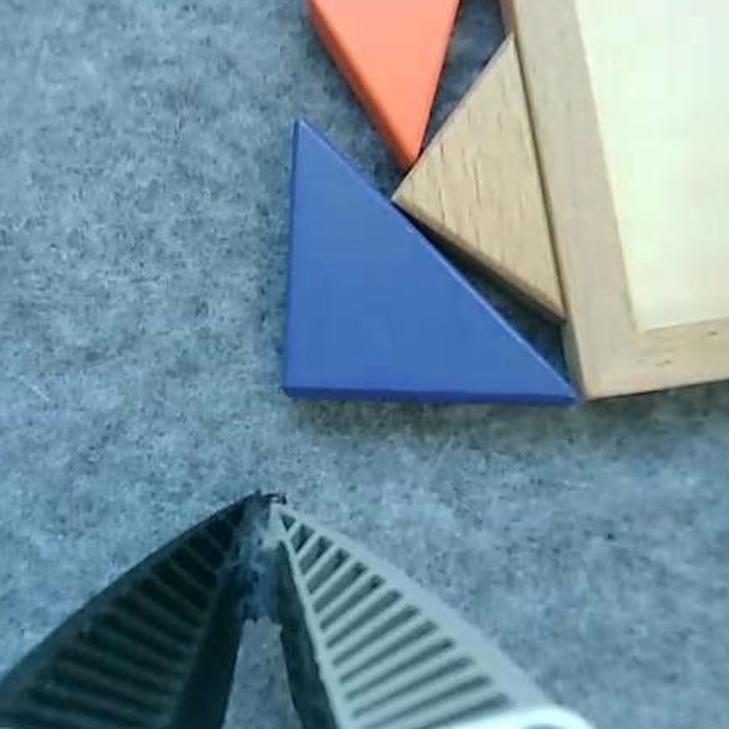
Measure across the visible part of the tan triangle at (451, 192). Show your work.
True size ≈ 2.2 cm
Endpoints: (397, 202), (539, 176)
Apparent size = √((539 - 397)² + (202 - 176)²) = 144 px
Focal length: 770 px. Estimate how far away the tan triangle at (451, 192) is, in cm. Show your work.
Distance = focal length × true size / apparent size = 770 × 2.2 / 144 = 11.8 cm
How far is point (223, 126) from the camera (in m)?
0.133
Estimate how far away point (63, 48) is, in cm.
13.6
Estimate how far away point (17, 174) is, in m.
0.137
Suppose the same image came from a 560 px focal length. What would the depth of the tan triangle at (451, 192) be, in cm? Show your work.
Distance = focal length × true size / apparent size = 560 × 2.2 / 144 = 8.6 cm
